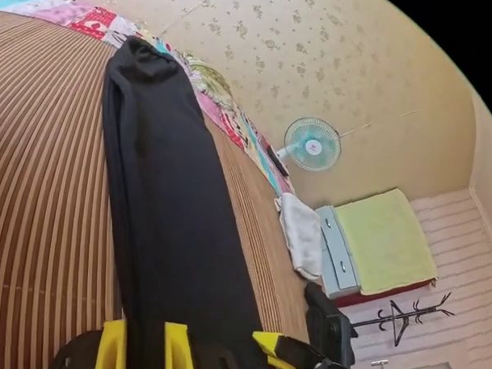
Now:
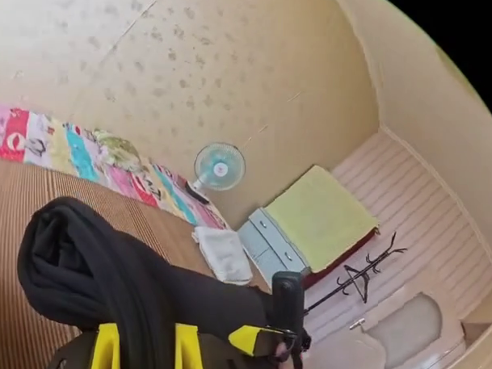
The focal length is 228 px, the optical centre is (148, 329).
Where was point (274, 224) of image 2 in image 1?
[339, 227]
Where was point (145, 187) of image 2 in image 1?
[234, 128]
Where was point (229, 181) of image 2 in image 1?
[318, 163]
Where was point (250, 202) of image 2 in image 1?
[323, 195]
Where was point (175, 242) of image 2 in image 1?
[262, 198]
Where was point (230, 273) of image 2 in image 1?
[306, 260]
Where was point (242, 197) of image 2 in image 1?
[318, 186]
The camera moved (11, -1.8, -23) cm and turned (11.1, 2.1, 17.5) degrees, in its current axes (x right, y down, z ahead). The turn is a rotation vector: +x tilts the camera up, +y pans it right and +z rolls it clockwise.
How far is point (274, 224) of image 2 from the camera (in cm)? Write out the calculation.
Same point in image 1: (339, 227)
Lens distortion: too large to triangulate
Estimated depth ~ 232.1 cm
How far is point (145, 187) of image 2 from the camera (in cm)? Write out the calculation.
Same point in image 1: (234, 128)
Lens distortion: too large to triangulate
Estimated depth ~ 118.5 cm
